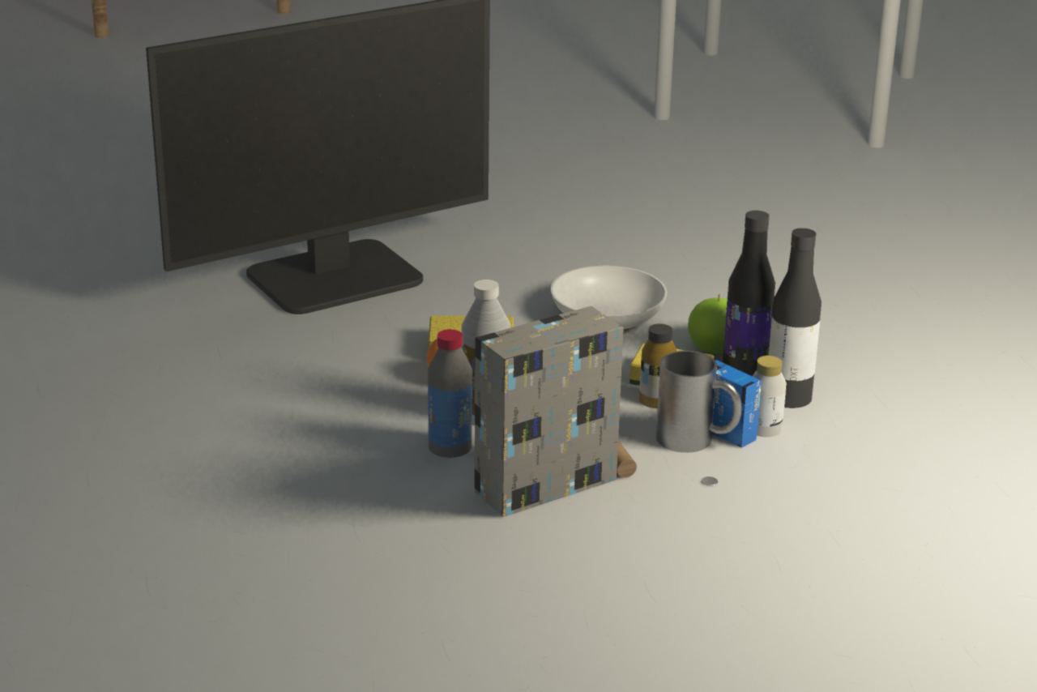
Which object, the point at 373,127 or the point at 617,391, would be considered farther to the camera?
the point at 373,127

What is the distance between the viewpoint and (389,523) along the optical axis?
83.03 inches

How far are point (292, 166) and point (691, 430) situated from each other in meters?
0.705

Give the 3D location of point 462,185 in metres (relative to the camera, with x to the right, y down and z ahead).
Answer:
(-0.083, -0.236, 2.728)

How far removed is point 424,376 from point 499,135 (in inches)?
34.65

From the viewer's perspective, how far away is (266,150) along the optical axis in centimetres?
253.0

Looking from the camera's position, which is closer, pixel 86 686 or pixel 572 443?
pixel 86 686

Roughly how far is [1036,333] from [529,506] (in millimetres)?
844

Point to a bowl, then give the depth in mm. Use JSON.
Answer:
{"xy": [611, 292], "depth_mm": 2625}

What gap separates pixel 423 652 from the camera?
1.895 m

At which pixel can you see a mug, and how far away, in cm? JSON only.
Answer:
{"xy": [690, 402], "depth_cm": 222.5}

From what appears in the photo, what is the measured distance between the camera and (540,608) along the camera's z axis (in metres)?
1.967

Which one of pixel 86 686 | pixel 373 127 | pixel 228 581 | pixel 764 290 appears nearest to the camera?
pixel 86 686

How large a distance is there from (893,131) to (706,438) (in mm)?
1177

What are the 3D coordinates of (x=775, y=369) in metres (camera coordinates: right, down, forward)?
(0.314, 0.029, 2.260)

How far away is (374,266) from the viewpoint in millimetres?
2694

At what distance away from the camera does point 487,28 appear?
2.640m

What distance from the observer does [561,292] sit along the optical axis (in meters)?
2.592

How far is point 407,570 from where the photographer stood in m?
2.026
